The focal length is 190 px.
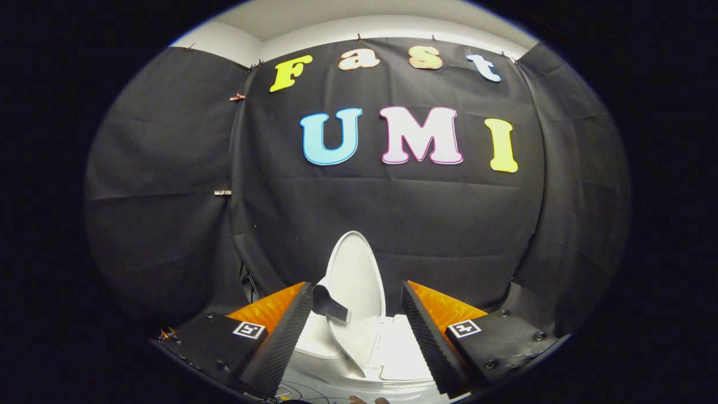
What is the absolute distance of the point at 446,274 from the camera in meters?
0.780

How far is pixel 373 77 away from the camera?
31.33 inches

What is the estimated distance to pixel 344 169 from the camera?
0.840 meters

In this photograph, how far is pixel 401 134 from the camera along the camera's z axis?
77.7cm

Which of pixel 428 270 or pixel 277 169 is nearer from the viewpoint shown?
pixel 428 270

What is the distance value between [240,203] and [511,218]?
1.457 metres

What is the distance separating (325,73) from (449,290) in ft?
5.037

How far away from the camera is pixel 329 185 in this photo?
86.1cm

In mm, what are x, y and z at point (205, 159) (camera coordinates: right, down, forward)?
(-855, -280, 774)

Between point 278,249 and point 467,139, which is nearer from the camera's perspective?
point 467,139

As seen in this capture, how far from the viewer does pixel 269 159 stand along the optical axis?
0.929m

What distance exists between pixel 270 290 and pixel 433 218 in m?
1.051

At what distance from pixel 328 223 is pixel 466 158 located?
0.727 metres

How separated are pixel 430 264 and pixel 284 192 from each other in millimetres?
824

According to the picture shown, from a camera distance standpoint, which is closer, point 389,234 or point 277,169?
point 389,234

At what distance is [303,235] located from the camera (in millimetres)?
913

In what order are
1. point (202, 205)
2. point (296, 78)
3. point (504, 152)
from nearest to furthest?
point (504, 152) < point (202, 205) < point (296, 78)

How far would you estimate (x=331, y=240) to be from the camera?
0.884 metres

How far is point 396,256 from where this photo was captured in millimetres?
825

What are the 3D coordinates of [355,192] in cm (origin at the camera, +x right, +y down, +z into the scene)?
(-1.7, -4.7, 83.9)

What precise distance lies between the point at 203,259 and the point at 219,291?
0.270 metres

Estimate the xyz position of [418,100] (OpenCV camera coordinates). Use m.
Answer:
(0.281, -0.560, 0.756)

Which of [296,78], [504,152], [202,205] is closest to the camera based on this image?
[504,152]
